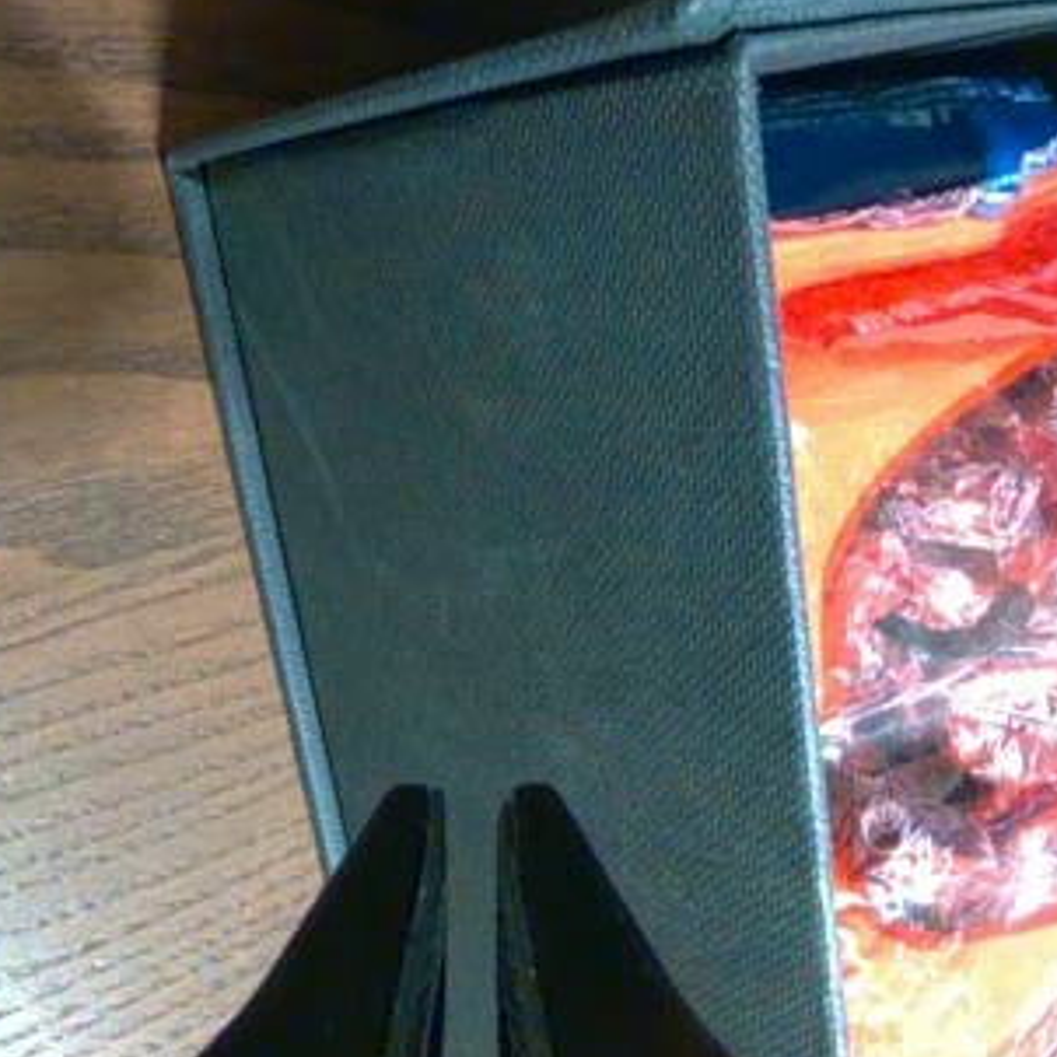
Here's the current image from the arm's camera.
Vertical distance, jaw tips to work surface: 6 centimetres.
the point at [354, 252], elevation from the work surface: 3 centimetres.
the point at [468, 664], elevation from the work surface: 4 centimetres.
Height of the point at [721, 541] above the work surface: 7 centimetres.
